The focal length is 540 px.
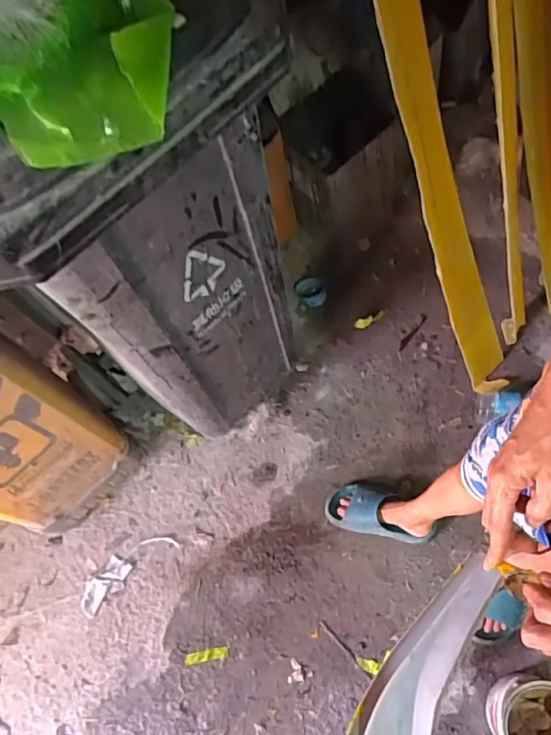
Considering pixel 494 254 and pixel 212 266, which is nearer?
pixel 212 266

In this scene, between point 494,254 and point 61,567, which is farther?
point 494,254

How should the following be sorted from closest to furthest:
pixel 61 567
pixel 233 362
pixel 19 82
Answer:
pixel 19 82 < pixel 233 362 < pixel 61 567

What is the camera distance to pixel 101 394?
1.485 metres

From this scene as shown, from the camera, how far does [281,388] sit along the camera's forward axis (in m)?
1.463

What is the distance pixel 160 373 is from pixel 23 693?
85.5 cm

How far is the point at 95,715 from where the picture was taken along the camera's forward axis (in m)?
1.192

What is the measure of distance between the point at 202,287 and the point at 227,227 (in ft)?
0.338

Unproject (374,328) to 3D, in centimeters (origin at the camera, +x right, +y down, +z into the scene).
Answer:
(28.6, -8.1, 149.8)

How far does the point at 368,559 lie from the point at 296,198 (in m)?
0.975

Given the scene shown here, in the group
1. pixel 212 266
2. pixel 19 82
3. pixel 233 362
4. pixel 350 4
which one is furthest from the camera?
pixel 350 4

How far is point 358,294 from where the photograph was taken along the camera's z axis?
61.19 inches

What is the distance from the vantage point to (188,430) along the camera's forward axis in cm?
144.7

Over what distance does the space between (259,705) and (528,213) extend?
4.702 feet

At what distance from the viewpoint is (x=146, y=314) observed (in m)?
0.922

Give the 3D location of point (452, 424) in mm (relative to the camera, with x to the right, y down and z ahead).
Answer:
(462, 157, 1327)

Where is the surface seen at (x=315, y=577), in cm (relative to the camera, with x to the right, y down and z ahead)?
(10.1, 51.7, 123.1)

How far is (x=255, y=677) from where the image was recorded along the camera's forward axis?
45.42 inches

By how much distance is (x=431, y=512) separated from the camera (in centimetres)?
107.6

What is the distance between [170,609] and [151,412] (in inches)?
19.80

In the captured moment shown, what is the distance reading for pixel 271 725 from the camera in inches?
43.33

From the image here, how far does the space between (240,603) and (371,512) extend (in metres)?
0.383

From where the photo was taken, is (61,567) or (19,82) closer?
(19,82)
